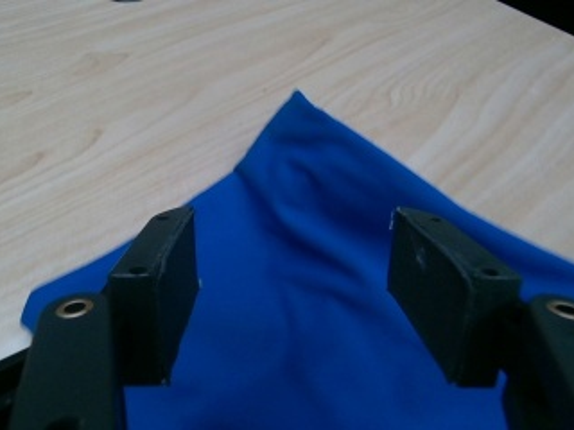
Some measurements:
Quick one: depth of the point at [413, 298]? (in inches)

3.7 inches

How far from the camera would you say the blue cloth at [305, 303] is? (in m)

0.165 meters

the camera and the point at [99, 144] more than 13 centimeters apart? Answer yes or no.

yes

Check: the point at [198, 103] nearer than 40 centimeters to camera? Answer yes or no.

yes

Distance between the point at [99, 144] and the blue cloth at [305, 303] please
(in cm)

14.2 centimeters

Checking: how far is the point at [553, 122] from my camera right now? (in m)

0.253 meters

